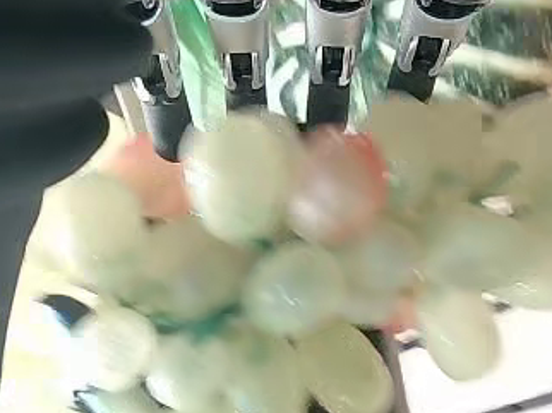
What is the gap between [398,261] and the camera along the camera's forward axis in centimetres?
11.4

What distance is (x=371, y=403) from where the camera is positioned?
6.08 inches

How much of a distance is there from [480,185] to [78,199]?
8.9 cm

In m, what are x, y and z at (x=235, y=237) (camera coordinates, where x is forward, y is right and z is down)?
(0.116, -0.009, 0.007)

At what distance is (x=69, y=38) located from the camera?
60mm

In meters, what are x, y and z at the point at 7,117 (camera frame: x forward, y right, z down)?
(0.060, -0.028, -0.009)

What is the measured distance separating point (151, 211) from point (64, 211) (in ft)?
0.060

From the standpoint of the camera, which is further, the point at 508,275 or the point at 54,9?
the point at 508,275

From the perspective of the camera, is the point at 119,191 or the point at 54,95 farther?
the point at 119,191

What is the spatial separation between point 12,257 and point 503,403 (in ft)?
1.460

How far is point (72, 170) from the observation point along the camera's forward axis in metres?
0.072

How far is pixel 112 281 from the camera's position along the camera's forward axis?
12.0 cm

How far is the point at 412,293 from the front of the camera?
125 mm

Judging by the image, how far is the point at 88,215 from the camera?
12.1cm

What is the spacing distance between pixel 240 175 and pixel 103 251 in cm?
3.6

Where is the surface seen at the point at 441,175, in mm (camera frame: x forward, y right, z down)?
(124, 38, -7)

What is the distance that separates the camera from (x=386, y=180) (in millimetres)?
123

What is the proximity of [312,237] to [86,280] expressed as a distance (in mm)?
51

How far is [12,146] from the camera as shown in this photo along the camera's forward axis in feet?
0.203

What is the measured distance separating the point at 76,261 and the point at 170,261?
2.1cm

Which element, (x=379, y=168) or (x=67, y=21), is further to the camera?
(x=379, y=168)
